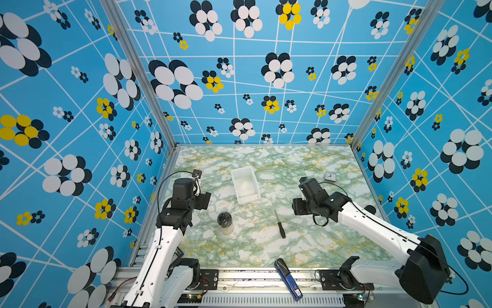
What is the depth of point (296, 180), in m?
1.056
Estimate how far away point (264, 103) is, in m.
1.045
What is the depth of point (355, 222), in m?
0.518
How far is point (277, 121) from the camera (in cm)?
113.1
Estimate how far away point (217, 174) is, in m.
1.084
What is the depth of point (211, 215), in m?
0.929
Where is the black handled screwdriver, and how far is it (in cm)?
(279, 222), 89.4 cm
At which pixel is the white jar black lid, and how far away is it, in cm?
(224, 220), 79.8 cm
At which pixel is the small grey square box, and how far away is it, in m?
(331, 176), 1.042 m
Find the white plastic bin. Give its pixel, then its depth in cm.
(246, 186), 102.8 cm
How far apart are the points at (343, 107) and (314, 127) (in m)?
0.197
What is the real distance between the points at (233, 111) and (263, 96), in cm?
19.4
